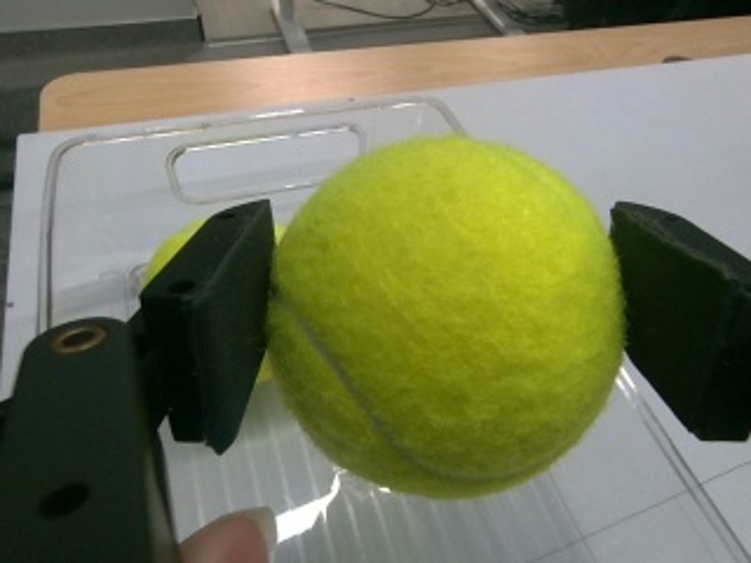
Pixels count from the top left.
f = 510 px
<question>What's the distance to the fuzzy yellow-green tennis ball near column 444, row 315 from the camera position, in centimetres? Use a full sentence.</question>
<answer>From where the picture was taken, the fuzzy yellow-green tennis ball near column 444, row 315 is about 8.1cm away.</answer>
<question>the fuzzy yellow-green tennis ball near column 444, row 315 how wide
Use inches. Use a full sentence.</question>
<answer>The span of the fuzzy yellow-green tennis ball near column 444, row 315 from edge to edge is 2.7in.</answer>
